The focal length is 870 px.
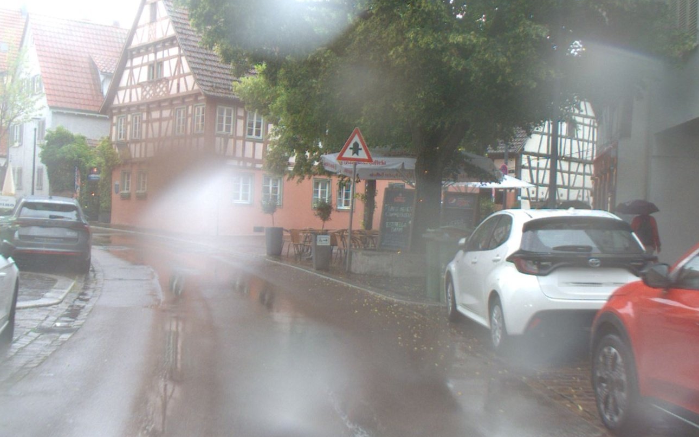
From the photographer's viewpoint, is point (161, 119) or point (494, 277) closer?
point (494, 277)

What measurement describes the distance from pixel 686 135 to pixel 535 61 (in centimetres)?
736

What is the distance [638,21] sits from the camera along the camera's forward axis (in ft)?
46.8

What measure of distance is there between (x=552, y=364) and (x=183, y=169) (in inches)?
1167

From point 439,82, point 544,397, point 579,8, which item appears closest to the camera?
point 544,397

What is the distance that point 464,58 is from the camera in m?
14.3

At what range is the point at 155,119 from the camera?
38493 mm

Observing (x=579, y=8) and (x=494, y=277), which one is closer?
(x=494, y=277)

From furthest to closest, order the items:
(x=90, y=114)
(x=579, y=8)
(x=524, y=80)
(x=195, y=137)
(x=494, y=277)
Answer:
1. (x=90, y=114)
2. (x=195, y=137)
3. (x=579, y=8)
4. (x=524, y=80)
5. (x=494, y=277)

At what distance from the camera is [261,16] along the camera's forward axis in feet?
58.6

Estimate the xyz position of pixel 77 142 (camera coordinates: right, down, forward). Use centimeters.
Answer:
(-1459, -387, 4606)

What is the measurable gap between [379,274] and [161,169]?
21.4 meters

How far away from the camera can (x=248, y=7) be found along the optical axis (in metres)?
18.0

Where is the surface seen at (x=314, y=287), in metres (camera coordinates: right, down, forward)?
(-0.64, 1.18, 15.88)

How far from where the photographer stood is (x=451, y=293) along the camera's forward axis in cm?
1221

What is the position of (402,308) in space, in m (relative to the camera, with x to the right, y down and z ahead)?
(0.77, 1.26, 12.89)

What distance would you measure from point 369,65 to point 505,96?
97.1 inches

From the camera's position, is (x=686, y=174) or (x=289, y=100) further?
(x=289, y=100)

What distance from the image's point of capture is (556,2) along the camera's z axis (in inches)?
553

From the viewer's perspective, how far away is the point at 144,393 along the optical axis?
6.88m

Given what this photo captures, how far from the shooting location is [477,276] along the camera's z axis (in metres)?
10.5

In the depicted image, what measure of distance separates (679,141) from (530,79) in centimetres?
757

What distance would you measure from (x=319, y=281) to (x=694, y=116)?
7.57 m
